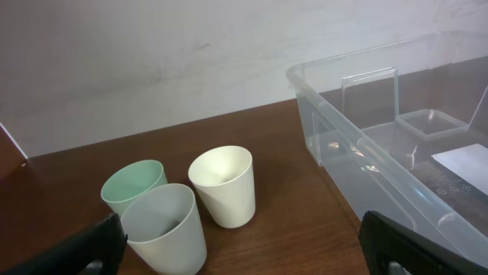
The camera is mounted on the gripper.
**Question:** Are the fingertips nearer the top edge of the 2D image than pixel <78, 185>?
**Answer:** no

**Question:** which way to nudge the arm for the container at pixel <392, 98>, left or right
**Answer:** right

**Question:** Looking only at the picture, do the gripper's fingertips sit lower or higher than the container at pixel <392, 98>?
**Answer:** lower

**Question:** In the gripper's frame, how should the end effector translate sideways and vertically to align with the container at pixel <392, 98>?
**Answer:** 246 mm right and 49 mm down

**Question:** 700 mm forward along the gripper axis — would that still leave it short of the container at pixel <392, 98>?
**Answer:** no

